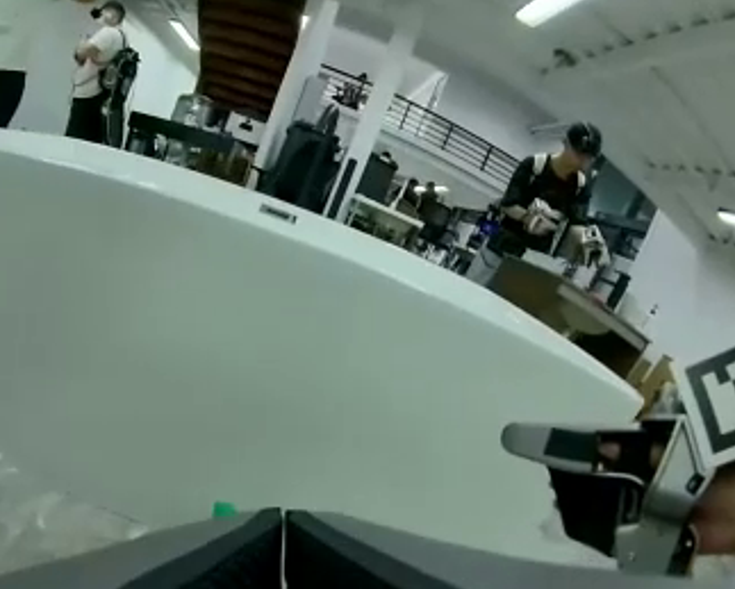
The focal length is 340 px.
**Question:** Give me the depth of the spot at 485,355. Give it in centimeters. Roughly is fine.
**Answer:** 43 cm.

**Question:** How far does the camera sit from the spot at 585,401 (centimeters)? Roughly is fine.
**Answer:** 49 cm.

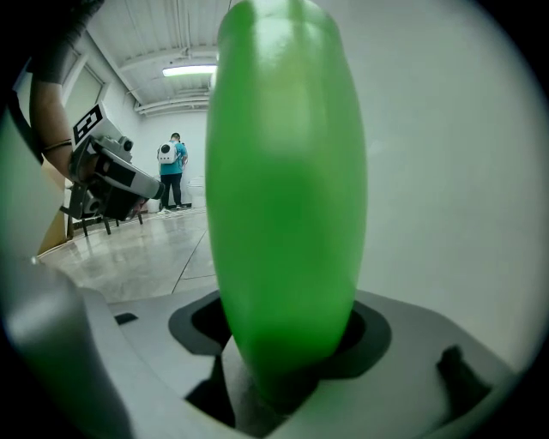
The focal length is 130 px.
**Question:** Give me the depth of the spot at 200,205. Give it in centimeters. Roughly is fine.
**Answer:** 235 cm.

**Question:** How far does the camera sit from the spot at 201,154 (centimeters)? Roughly is fine.
**Answer:** 268 cm.

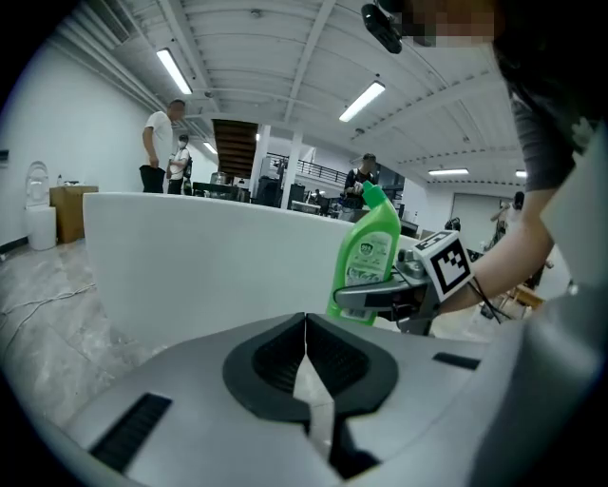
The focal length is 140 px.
**Question:** Give me the depth of the spot at 239,134. Give it in centimeters. Roughly is fine.
**Answer:** 329 cm.

**Question:** How far does the camera sit from the spot at 280,194 (centimeters)? Roughly is fine.
**Answer:** 329 cm.

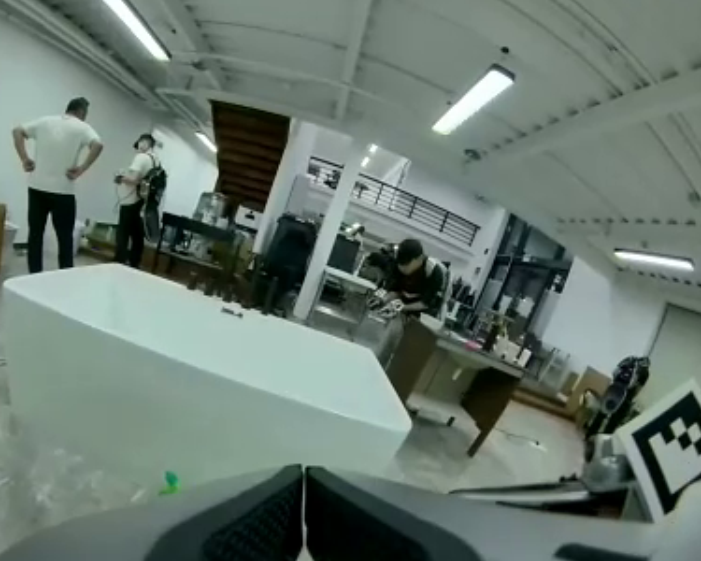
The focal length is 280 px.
**Question:** Give me the depth of the spot at 307,79. Give it in centimeters. Roughly is fine.
**Answer:** 310 cm.

**Question:** How far does the camera sit from the spot at 386,83 (centimeters)? Roughly is fine.
**Answer:** 278 cm.

